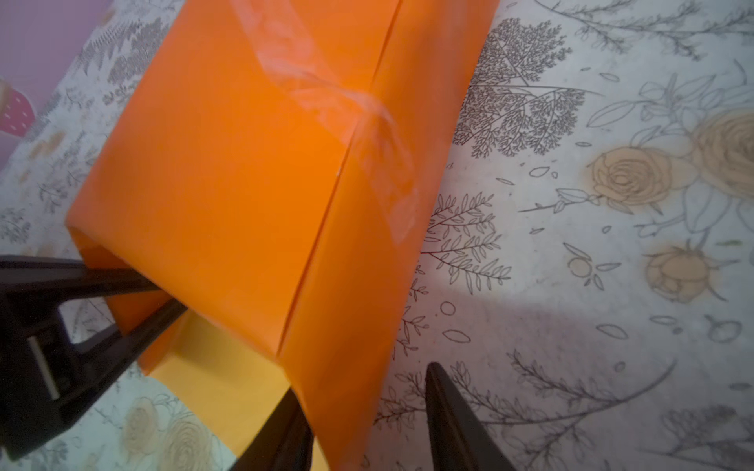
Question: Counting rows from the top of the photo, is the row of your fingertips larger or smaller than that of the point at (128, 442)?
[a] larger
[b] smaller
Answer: [b]

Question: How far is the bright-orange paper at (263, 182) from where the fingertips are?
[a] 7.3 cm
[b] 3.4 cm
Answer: [a]

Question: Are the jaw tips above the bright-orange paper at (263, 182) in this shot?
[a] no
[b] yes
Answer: [a]

